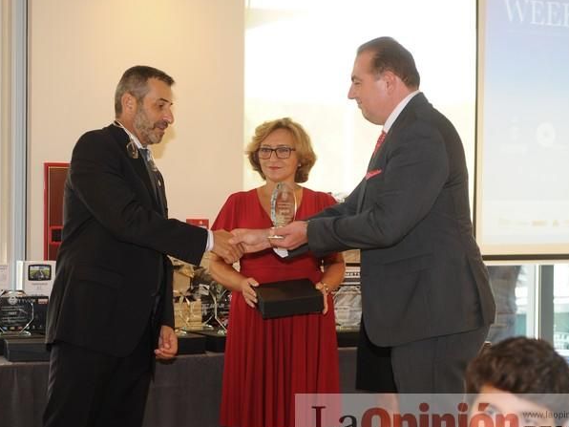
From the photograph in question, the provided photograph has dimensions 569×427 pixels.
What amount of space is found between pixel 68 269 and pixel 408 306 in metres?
1.17

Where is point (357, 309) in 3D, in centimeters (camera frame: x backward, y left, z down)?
(-461, -37, 49)

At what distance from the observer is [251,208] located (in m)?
4.02

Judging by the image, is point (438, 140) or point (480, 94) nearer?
point (438, 140)

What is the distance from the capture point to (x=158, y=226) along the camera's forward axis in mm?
3174

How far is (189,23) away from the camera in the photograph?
491cm

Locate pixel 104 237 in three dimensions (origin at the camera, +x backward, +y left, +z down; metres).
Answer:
(-3.12, 0.62, 0.08)

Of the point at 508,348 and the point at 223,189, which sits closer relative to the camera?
the point at 508,348

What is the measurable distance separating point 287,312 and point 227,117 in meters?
1.69

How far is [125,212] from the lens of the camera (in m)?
3.08

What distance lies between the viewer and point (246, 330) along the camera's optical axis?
12.8 ft

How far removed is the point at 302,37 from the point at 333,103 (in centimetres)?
43

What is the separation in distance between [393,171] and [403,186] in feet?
0.23

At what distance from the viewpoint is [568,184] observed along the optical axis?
581cm

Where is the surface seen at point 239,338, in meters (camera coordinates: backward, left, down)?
(-3.91, 0.20, 0.54)

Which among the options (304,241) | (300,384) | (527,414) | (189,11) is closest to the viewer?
(527,414)

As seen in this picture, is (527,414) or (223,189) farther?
(223,189)

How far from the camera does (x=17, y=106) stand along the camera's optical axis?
456cm

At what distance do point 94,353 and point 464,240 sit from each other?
4.23 ft

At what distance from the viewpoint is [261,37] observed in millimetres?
5178

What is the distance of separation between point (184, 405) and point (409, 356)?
1481mm

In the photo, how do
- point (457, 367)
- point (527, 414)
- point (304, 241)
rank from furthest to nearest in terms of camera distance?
1. point (304, 241)
2. point (457, 367)
3. point (527, 414)

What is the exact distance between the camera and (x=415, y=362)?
2.76 m
